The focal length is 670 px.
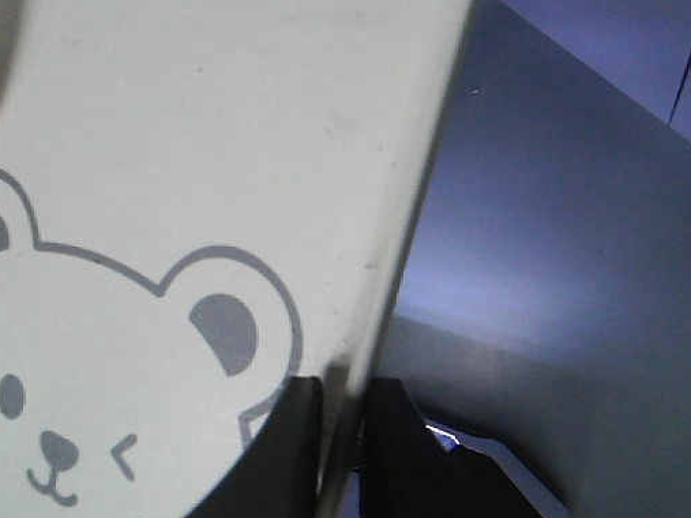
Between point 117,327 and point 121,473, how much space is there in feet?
0.112

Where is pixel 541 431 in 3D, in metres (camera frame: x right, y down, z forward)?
(0.297, 0.261, 1.028)

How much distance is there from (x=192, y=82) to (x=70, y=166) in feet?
0.135

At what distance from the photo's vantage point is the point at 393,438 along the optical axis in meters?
0.093

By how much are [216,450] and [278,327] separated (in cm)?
3.1

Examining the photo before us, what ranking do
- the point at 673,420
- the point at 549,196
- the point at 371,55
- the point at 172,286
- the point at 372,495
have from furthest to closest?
the point at 673,420 → the point at 549,196 → the point at 172,286 → the point at 371,55 → the point at 372,495

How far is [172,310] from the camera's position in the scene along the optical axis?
0.515 ft

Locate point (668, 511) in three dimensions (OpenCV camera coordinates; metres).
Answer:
(0.491, 0.385, 1.037)

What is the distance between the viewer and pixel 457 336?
3.307 feet

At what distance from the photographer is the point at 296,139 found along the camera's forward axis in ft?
0.470

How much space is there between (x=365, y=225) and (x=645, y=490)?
1.060 m

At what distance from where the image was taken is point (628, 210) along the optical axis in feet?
3.061

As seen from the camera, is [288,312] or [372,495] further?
[288,312]

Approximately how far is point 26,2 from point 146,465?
11.5 cm

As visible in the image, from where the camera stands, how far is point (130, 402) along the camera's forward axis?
161 millimetres

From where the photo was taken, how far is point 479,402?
3.378 feet

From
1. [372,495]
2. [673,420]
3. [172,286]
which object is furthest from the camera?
[673,420]

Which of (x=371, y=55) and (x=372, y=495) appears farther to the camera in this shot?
(x=371, y=55)

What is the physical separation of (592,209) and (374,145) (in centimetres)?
85.3

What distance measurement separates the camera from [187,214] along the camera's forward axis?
0.510 ft

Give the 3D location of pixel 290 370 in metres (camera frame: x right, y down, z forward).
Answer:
(-0.011, 0.023, 0.141)

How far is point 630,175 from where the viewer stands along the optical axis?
3.055ft

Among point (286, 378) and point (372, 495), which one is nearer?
point (372, 495)
